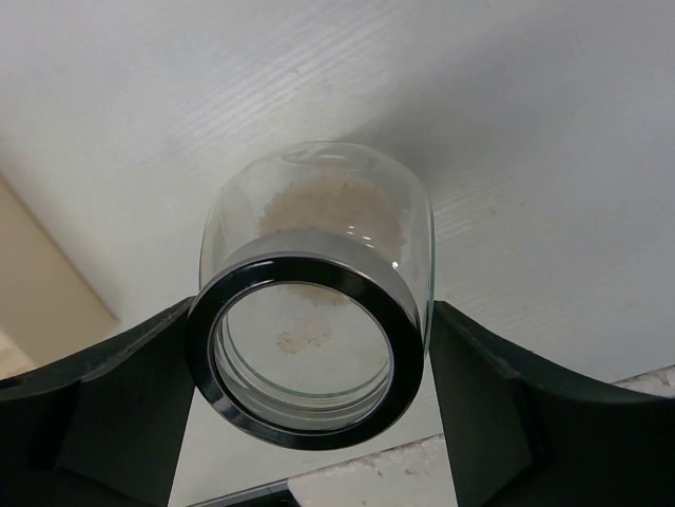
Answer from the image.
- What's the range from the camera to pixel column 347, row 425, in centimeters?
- 12.4 centimeters
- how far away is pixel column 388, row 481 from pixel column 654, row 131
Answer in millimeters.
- 299 millimeters
